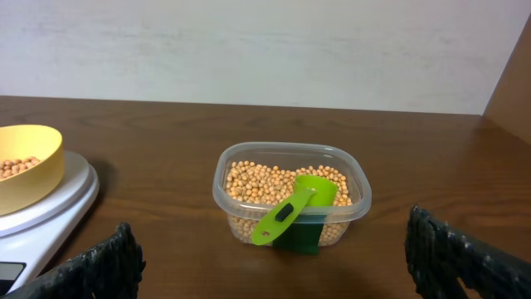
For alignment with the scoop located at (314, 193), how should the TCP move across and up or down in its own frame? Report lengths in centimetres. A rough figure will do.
5 to the right / 9 down
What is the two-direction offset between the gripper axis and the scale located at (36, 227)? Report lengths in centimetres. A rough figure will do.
23 to the left / 11 down
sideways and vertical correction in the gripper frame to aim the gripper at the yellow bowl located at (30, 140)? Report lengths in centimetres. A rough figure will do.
28 to the left / 5 down
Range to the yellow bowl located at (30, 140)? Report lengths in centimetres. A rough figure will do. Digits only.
32
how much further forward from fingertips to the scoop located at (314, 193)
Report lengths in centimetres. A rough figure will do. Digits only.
16
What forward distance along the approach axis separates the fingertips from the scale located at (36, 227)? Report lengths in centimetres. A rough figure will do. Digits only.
14
